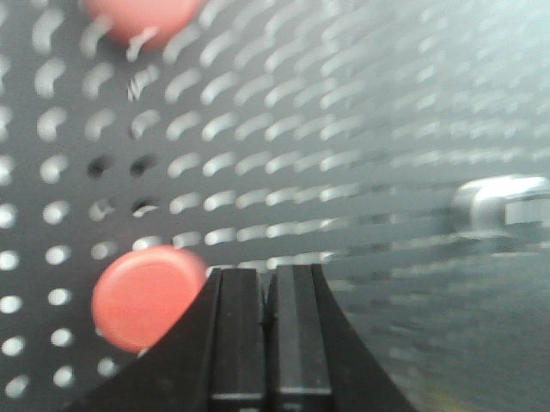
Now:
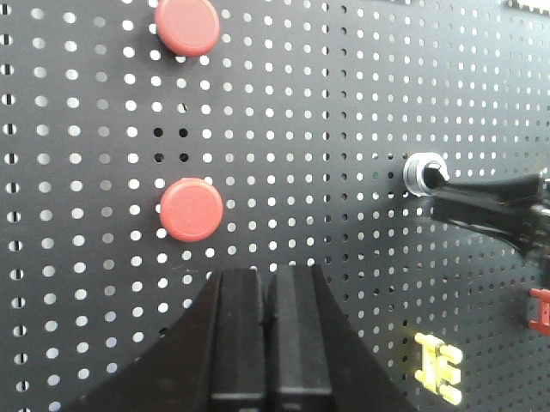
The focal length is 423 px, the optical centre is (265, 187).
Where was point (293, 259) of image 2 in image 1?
hidden
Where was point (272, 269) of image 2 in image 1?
hidden
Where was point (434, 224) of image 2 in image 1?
[486, 272]
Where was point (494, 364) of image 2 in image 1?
out of view
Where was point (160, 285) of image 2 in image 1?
hidden
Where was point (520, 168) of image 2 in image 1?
out of view
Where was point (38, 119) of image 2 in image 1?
out of view
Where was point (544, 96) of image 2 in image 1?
out of view
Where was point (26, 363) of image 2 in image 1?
out of view
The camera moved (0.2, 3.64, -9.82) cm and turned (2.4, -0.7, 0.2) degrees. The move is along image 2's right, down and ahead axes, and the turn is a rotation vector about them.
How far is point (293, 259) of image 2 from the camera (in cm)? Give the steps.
Match in image 1: hidden, so can't triangulate
Depth by eye ~ 32.0 cm
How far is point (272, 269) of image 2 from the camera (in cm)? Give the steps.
Match in image 1: hidden, so can't triangulate
Depth by eye ~ 31.4 cm
